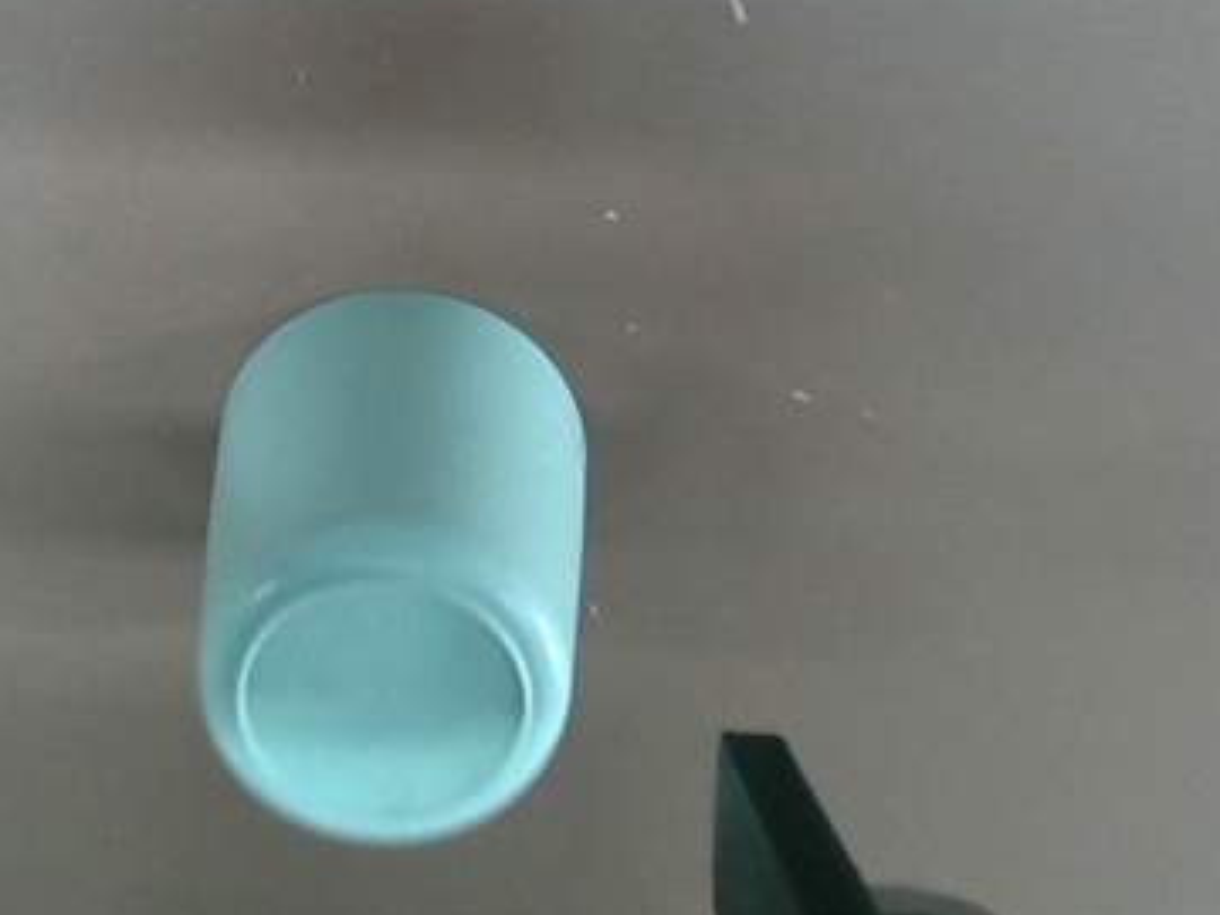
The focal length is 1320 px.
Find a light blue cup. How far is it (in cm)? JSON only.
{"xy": [398, 482], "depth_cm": 19.9}
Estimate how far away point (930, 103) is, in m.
0.243
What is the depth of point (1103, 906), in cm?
30.3
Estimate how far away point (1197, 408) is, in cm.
26.2
